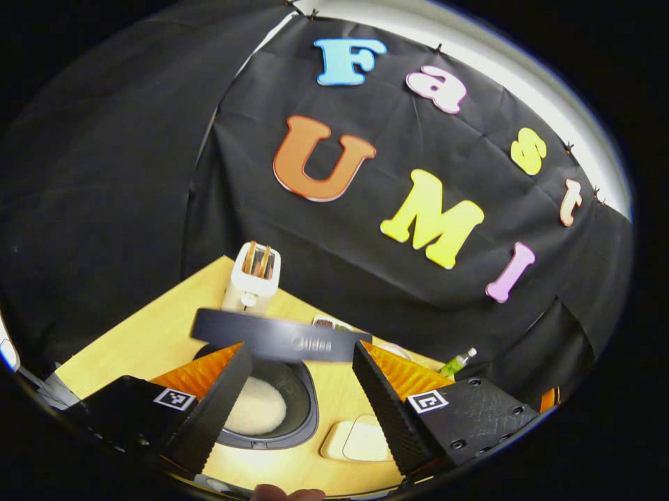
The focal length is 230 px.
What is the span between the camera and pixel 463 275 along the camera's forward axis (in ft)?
2.42

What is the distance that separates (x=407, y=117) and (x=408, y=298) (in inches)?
29.05

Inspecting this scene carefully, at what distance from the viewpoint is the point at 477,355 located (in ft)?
2.49

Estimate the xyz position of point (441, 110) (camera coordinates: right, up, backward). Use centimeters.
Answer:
(38.3, 54.0, -55.1)

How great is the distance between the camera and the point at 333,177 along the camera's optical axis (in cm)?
70.3

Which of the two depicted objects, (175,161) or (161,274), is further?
(161,274)

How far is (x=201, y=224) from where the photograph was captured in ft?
2.57

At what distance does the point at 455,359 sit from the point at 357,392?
0.38 m

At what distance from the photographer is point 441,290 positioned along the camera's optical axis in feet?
2.52

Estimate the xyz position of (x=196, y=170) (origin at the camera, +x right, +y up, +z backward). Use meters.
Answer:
(-0.505, 0.349, -0.668)

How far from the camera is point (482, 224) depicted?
68.8 centimetres

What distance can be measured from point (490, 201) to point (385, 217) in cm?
42.0

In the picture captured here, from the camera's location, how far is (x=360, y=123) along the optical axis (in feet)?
2.04

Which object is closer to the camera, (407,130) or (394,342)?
(407,130)

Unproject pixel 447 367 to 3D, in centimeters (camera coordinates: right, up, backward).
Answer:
(41.7, -46.7, -62.0)

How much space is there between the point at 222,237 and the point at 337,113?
686 mm

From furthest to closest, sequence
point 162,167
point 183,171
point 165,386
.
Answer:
1. point 183,171
2. point 162,167
3. point 165,386

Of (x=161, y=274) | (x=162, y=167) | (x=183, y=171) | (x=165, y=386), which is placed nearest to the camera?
(x=165, y=386)

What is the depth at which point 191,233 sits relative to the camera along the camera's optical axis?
797 mm

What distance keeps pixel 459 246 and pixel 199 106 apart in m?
1.07

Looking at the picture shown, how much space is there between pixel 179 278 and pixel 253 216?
0.57 m

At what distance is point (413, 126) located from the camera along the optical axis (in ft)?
1.98

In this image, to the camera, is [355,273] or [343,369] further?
[355,273]
